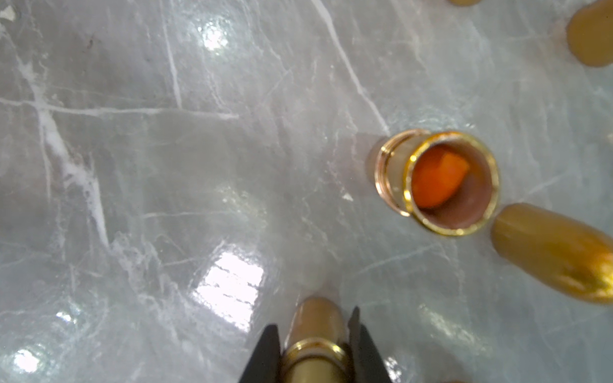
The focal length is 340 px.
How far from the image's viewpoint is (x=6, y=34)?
0.397 ft

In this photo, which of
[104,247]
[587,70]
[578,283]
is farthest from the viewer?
[104,247]

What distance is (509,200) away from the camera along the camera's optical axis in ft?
0.366

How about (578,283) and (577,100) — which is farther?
(577,100)

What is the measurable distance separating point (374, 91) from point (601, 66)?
73 mm

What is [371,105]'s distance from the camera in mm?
112

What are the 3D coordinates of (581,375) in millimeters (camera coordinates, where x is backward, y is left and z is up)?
(-116, -90, -55)

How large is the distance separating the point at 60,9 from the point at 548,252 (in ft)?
0.561

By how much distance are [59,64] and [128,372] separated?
0.105m

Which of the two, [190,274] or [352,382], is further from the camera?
[190,274]

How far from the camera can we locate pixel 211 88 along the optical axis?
116mm

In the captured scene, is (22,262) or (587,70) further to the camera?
(22,262)

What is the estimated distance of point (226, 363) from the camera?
127 mm

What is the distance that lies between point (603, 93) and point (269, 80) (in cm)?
11.0

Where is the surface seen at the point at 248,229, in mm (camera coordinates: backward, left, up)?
(-121, 20, -12)

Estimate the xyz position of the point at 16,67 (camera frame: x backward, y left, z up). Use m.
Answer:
(-0.122, 0.105, 0.042)

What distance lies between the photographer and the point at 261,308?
0.404ft

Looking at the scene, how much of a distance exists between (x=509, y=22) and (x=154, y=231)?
5.43 inches

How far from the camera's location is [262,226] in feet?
0.394

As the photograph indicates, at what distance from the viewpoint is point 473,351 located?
118 mm

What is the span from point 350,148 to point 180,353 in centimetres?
9.0

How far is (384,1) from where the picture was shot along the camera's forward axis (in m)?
0.108

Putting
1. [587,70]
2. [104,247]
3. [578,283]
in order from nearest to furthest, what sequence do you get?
[578,283] < [587,70] < [104,247]
